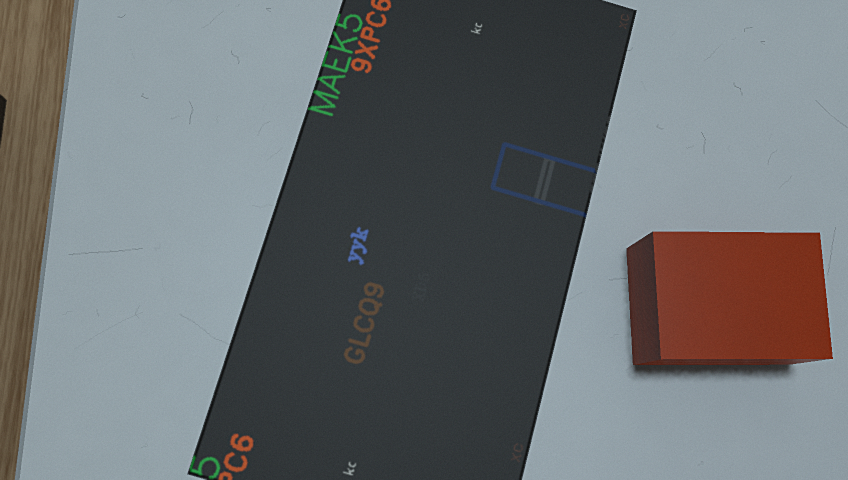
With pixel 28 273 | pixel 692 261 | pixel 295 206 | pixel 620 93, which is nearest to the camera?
pixel 295 206

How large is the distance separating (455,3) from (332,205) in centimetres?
5.3

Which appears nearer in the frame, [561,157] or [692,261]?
[561,157]

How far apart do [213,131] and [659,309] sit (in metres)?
0.140

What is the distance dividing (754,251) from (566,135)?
0.282 feet

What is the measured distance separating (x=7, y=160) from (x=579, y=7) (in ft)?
3.346

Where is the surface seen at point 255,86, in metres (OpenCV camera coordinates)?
(-0.051, -0.047, 0.269)

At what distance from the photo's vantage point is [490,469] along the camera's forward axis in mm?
175

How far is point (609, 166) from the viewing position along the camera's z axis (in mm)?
273

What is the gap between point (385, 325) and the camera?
0.179 m

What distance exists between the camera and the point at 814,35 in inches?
11.35

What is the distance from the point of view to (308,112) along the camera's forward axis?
18.8 cm

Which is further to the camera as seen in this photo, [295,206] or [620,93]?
[620,93]

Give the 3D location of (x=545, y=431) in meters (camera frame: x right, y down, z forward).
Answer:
(0.035, 0.055, 0.255)

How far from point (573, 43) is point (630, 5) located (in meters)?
0.101

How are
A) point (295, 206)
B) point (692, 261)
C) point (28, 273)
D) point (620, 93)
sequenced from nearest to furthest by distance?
point (295, 206) < point (692, 261) < point (620, 93) < point (28, 273)

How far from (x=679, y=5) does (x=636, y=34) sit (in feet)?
0.060

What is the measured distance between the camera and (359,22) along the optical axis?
0.192 metres

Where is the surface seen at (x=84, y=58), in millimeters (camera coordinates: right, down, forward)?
(-103, -55, 267)

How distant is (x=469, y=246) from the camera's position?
0.604 ft

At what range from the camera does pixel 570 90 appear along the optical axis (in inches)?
7.61

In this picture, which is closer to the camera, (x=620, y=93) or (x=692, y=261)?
(x=692, y=261)

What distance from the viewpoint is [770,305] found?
0.797 feet
